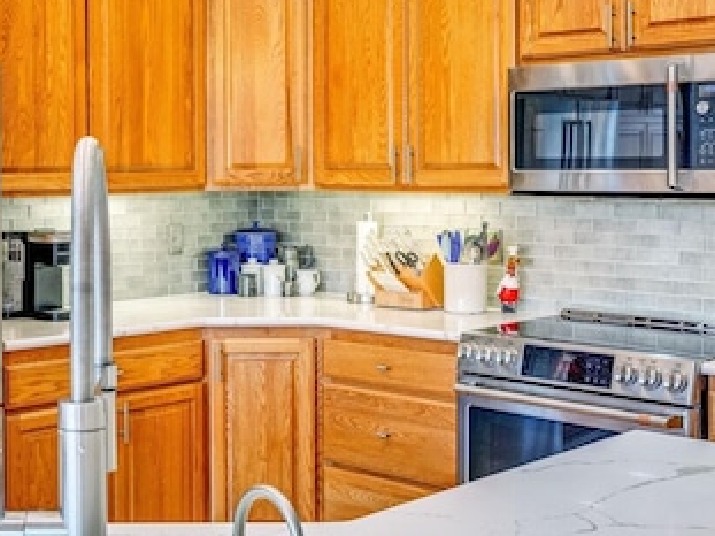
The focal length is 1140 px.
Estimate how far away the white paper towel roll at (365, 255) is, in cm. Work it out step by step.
Edges: (368, 210), (366, 304)
Real size: about 36.0 cm
Size in the image = sqrt((368 - 366)^2 + (304 - 210)^2) = 94 px
Depth = focal length * real size / size in the image = 1140 * 36.0 / 94 = 436.6 cm
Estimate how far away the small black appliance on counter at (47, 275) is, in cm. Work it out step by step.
Edges: (46, 230), (46, 319)
Real size: about 30.7 cm
Size in the image = 319 - 230 = 89 px
Depth = focal length * real size / size in the image = 1140 * 30.7 / 89 = 393.2 cm
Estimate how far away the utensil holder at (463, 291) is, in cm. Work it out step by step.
Edges: (466, 262), (466, 314)
Real size: about 18.5 cm
Size in the image = 314 - 262 = 52 px
Depth = focal length * real size / size in the image = 1140 * 18.5 / 52 = 405.6 cm
